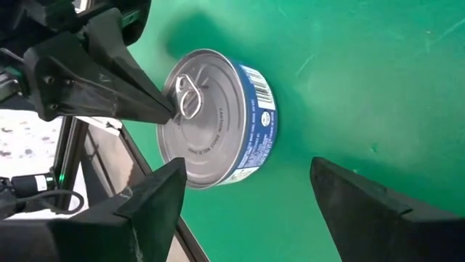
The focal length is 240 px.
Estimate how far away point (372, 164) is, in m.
0.112
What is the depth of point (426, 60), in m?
0.100
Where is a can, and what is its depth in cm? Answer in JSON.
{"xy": [219, 134], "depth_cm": 13.6}
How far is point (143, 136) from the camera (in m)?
0.262
